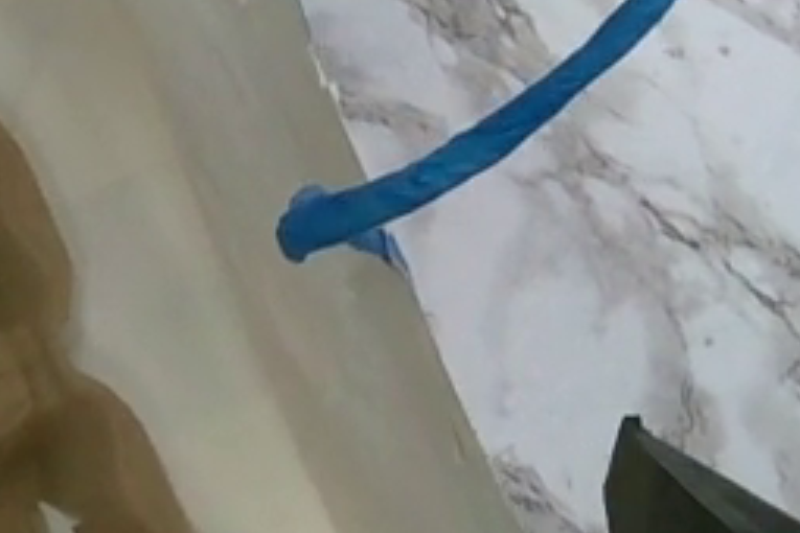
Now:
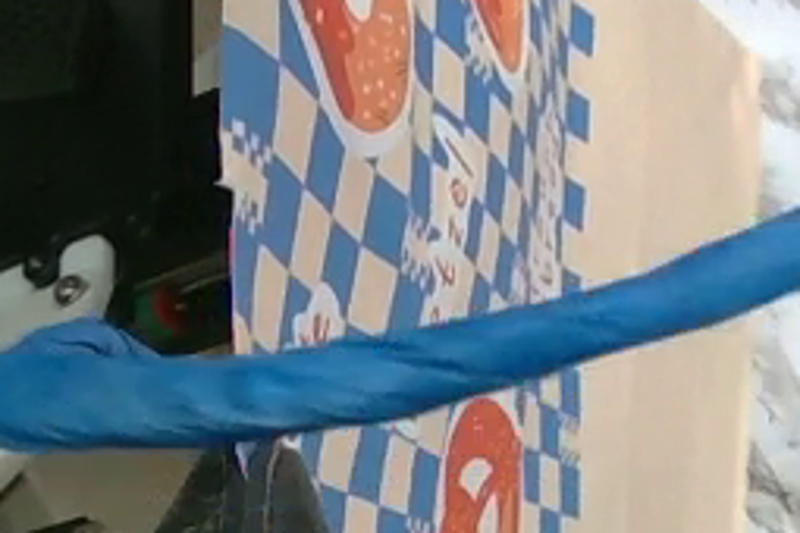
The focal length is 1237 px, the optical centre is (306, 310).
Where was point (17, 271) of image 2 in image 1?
out of view
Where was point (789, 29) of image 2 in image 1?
out of view
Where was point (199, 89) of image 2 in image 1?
out of view
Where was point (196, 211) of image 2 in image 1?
moved
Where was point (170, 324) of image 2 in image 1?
out of view
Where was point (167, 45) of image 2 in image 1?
out of view
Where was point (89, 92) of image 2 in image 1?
out of view
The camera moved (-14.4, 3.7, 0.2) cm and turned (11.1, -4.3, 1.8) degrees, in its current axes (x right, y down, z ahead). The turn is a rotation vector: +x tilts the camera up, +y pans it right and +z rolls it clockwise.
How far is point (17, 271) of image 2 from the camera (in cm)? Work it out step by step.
Same point in image 1: out of view, so can't triangulate
Depth by eye ~ 20.5 cm
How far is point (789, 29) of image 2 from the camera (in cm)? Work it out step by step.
Same point in image 1: out of view, so can't triangulate
Depth by eye ~ 52.1 cm
